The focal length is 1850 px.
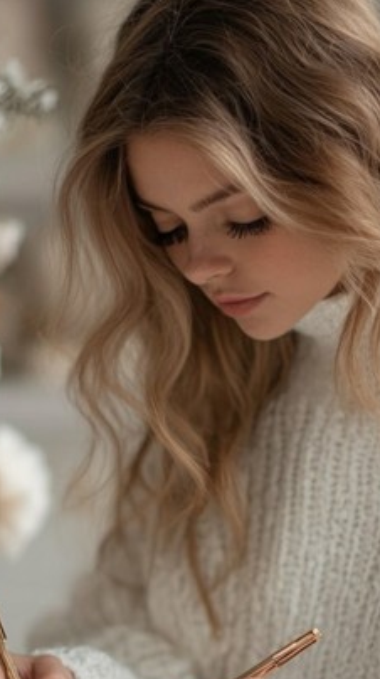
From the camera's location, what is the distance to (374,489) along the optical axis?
152 cm

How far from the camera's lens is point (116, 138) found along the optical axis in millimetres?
1466

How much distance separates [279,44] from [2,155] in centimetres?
174

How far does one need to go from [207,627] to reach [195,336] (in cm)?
26

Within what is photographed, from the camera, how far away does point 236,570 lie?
1583mm

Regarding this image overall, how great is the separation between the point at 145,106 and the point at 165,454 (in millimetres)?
357

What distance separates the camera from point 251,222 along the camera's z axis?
144cm

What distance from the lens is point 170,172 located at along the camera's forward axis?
4.70 feet

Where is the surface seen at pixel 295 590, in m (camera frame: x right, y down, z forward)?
(0.09, 0.21, 1.54)

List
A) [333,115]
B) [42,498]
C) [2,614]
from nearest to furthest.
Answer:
1. [333,115]
2. [42,498]
3. [2,614]

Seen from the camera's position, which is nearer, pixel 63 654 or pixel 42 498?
pixel 63 654

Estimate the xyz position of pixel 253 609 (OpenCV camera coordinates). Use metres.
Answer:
(0.05, 0.23, 1.56)

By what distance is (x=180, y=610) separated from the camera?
1.60m

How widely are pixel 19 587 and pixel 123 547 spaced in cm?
100

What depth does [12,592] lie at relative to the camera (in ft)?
8.19

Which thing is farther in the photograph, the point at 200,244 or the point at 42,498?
the point at 42,498

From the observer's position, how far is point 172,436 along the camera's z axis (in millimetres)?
1600

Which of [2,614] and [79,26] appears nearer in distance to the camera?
[2,614]

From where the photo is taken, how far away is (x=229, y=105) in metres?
1.41

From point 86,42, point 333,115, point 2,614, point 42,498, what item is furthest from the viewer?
point 86,42

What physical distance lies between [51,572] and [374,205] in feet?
5.41

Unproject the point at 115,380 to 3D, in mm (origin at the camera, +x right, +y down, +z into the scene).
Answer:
(-67, 37, 1655)

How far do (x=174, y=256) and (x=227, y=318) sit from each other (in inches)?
4.8
